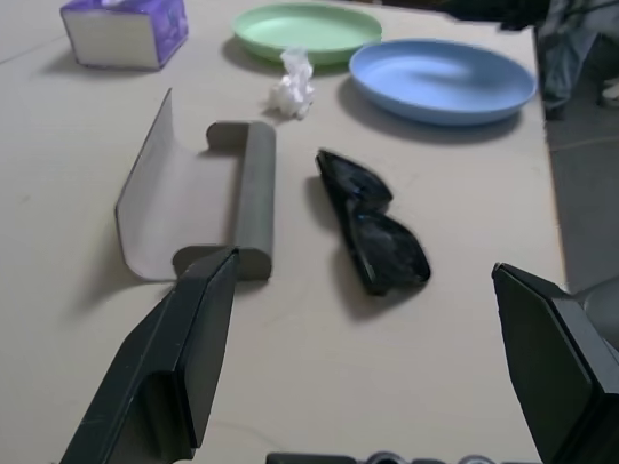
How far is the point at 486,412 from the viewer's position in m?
0.219

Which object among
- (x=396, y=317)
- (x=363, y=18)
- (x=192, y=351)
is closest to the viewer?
(x=192, y=351)

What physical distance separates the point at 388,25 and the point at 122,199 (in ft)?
1.787

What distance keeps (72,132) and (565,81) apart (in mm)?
2022

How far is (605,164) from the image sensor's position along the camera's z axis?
5.760 ft

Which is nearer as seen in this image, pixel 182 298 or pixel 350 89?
pixel 182 298

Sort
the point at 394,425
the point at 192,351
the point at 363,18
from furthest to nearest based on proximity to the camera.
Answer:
the point at 363,18 > the point at 394,425 > the point at 192,351

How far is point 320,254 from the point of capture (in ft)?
0.976

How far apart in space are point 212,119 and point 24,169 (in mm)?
160

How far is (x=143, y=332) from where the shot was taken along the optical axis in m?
0.088

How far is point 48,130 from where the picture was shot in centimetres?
40.6

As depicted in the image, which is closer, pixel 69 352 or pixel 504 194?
pixel 69 352

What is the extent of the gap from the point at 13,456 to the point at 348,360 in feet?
0.534

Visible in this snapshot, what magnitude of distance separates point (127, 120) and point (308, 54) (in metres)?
0.210

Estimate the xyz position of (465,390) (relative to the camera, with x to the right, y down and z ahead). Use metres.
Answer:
(0.081, 0.083, 0.227)

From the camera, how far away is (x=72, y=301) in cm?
26.5

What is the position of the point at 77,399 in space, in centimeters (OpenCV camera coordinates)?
(-11.5, 8.3, 22.1)

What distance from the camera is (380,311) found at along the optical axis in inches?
10.38

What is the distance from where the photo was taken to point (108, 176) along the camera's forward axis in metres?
0.354

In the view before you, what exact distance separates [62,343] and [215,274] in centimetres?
18.3

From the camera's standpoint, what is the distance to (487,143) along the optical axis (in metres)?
0.408

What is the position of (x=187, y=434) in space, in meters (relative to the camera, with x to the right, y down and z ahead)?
(-0.024, 0.040, 0.087)

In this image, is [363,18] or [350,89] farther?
[363,18]
